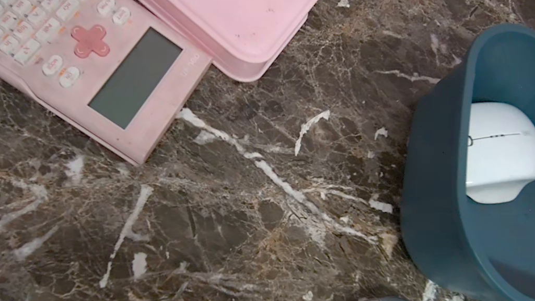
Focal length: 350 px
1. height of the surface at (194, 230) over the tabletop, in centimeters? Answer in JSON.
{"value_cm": 0.0}
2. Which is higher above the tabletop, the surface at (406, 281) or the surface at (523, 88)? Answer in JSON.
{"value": "surface at (523, 88)"}
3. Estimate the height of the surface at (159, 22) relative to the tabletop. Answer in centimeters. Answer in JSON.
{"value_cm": 1.5}
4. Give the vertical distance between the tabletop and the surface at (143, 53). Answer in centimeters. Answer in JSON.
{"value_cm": 1.5}
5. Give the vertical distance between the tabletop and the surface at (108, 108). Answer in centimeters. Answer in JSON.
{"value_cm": 1.5}
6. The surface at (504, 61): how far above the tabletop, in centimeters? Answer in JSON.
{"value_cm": 4.6}
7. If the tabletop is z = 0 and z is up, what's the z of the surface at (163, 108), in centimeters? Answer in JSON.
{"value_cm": 1.5}
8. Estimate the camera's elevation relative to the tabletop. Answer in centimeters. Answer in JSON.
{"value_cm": 20.3}
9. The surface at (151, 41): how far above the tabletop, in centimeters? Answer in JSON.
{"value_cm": 1.5}
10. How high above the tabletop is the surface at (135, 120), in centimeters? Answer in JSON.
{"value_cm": 1.6}
